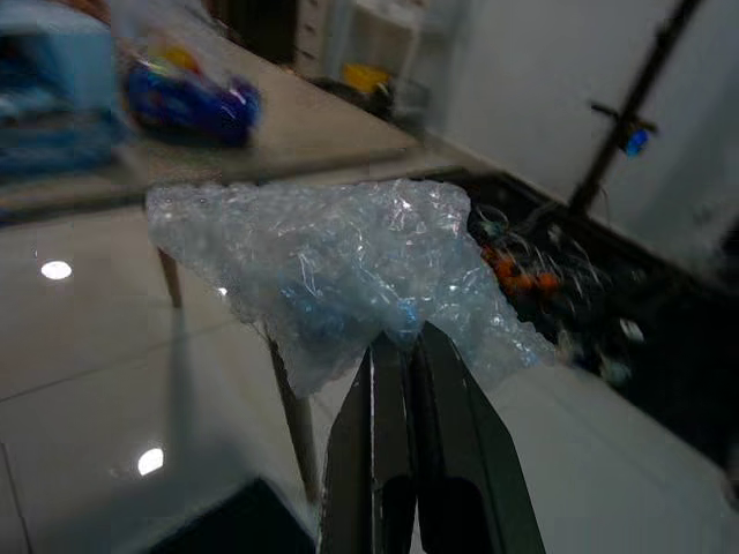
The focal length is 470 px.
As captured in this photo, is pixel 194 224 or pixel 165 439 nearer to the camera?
pixel 194 224

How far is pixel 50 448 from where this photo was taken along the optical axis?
89.4cm

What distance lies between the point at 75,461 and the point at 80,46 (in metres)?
0.800

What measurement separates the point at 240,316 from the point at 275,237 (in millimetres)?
23

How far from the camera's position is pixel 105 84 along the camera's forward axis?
41.0 centimetres

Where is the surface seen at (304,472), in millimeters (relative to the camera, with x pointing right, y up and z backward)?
(-113, -354, -828)

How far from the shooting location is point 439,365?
0.281 feet

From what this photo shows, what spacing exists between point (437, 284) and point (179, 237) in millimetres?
73

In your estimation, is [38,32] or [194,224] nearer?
[194,224]

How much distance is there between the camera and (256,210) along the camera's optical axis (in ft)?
0.435

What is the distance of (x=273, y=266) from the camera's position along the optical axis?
0.119m

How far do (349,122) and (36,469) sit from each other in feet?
2.807

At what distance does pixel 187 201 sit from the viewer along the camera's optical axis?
13.8 centimetres

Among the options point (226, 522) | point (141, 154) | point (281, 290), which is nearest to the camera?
point (281, 290)

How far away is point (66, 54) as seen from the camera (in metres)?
0.385

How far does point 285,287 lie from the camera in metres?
0.116

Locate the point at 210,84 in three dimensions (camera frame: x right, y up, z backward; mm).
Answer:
(-129, 152, -384)

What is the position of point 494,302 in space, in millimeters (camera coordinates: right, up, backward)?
(35, -9, -129)

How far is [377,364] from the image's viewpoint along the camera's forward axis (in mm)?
89

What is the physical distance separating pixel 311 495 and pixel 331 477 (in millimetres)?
904

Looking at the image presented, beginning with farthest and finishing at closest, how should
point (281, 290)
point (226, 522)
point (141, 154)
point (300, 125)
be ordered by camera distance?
point (226, 522) > point (300, 125) > point (141, 154) > point (281, 290)

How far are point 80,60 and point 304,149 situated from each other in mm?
195

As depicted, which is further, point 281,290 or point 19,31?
point 19,31
